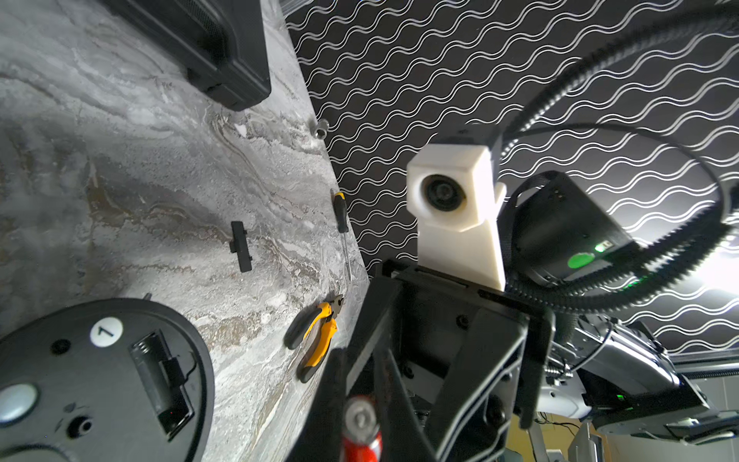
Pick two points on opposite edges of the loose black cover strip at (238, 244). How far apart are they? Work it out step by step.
Actual span ≈ 5.6 cm
Edges: (234, 221), (244, 272)
Span in pixels = √((244 - 234)² + (272 - 221)²) = 52 px
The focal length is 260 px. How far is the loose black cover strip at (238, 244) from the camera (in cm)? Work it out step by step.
Distance = focal length · actual span / span in pixels = 260 · 5.6 / 52 = 28.0 cm
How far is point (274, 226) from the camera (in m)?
0.371
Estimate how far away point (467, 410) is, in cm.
10.5
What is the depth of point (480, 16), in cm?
55.3
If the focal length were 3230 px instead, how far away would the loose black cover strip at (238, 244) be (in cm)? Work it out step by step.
Distance = focal length · actual span / span in pixels = 3230 · 5.6 / 52 = 347.8 cm
